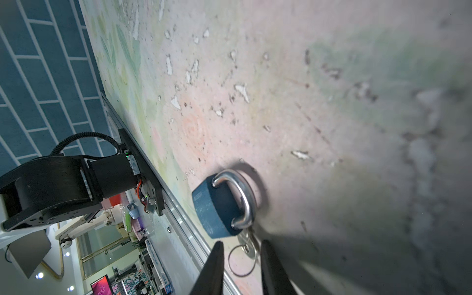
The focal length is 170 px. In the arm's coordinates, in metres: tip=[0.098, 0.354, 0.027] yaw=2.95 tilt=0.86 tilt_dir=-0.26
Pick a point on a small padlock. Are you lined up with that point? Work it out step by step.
Small padlock: at (223, 218)
Spot straight below the gripper: (252, 237)
Offset right in the picture ≈ -0.012 m
Offset up in the picture ≈ 0.012 m
Picture right, in the arm's axes = (cos(yaw), sin(yaw)) = (cos(2.95), sin(2.95)) = (-0.982, 0.190)
Picture up, in the arm's axes = (-sin(yaw), cos(yaw)) = (-0.190, -0.982)
Move = offset right * picture right + offset up * picture up = -0.012 * (-0.982, 0.190) + 0.012 * (-0.190, -0.982) = (0.010, -0.014) m
Goal = tip + move = (0.098, 0.354) + (0.010, -0.014) = (0.108, 0.340) m
Length of the move = sqrt(0.010^2 + (-0.014)^2) = 0.017 m
Lined up (within 0.02 m)? 0.017 < 0.02, so yes
